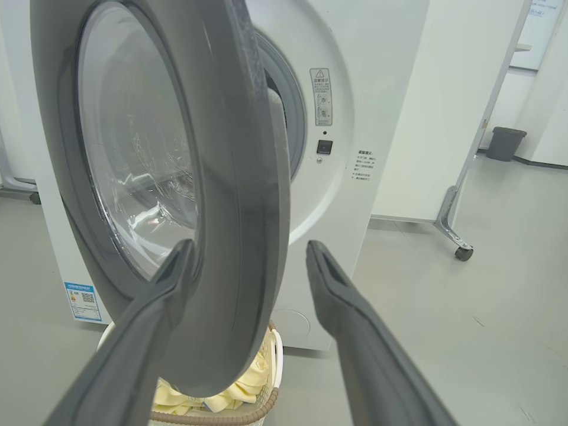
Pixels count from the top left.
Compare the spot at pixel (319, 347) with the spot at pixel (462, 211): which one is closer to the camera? The spot at pixel (319, 347)
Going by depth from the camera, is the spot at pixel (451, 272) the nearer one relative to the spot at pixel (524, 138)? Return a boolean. True
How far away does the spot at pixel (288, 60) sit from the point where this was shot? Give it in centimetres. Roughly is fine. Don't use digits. Forty centimetres
